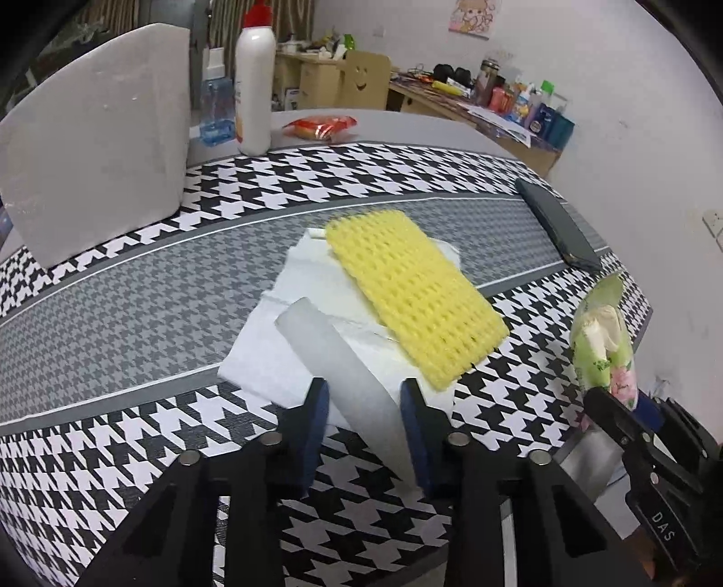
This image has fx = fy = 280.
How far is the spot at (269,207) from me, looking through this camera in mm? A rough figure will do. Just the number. 198
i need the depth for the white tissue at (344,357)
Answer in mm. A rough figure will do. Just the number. 121
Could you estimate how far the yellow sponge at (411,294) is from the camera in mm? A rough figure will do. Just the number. 140
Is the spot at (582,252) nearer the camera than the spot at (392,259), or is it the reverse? spot at (392,259)
